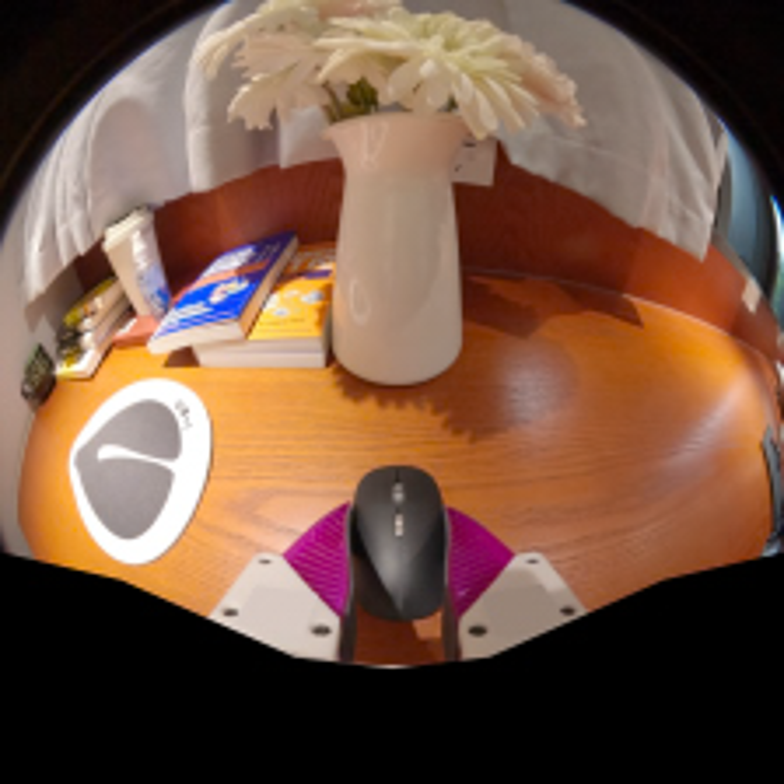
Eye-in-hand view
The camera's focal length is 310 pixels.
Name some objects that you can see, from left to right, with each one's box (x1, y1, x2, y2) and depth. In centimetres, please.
- blue book: [147, 231, 298, 354], 27.5 cm
- yellow book: [192, 242, 336, 368], 27.6 cm
- white vase: [326, 112, 469, 385], 22.5 cm

